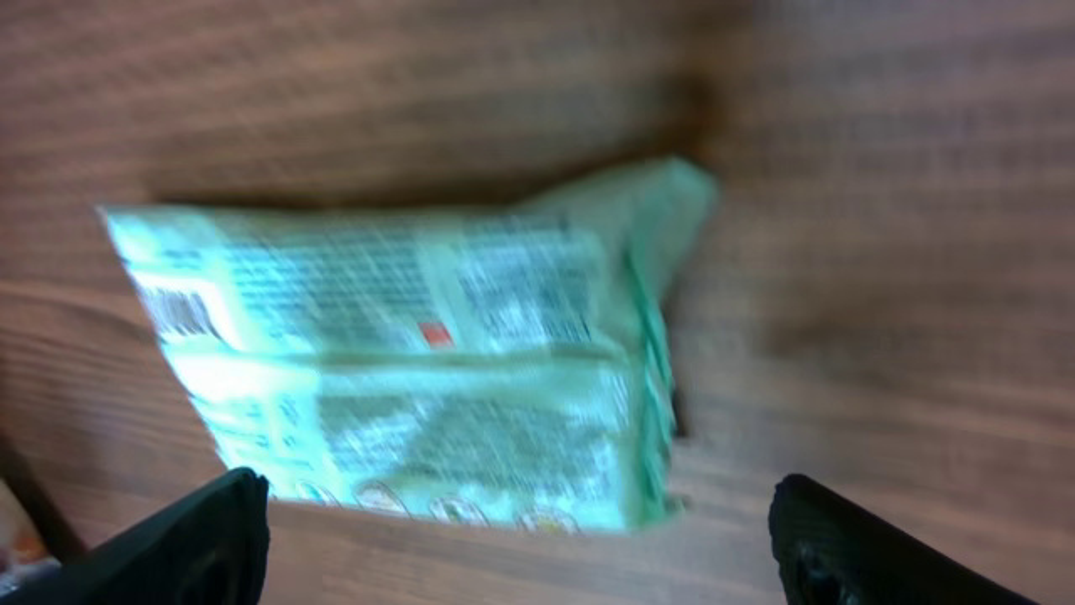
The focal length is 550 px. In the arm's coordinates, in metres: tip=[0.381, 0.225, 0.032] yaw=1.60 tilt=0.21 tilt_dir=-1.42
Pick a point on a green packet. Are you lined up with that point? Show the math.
Green packet: pixel (415, 353)
Where the gripper would land: (542, 460)
Gap right in the picture ≈ -0.024 m
Gap up in the picture ≈ 0.018 m
Picture right, in the arm's axes = (cos(yaw), sin(yaw)) = (cos(1.60), sin(1.60)) = (-0.029, 1.000)
Picture up, in the arm's axes = (-sin(yaw), cos(yaw)) = (-1.000, -0.029)
Move = gap right × picture right + gap up × picture up = -0.024 × (-0.029, 1.000) + 0.018 × (-1.000, -0.029) = (-0.017, -0.025) m
Target = tip + move = (0.381, 0.225) + (-0.017, -0.025) = (0.364, 0.200) m
Length of the move = √((-0.017)² + (-0.025)²) = 0.030 m
Lined up (within 0.02 m)? 0.030 ≥ 0.02, so no
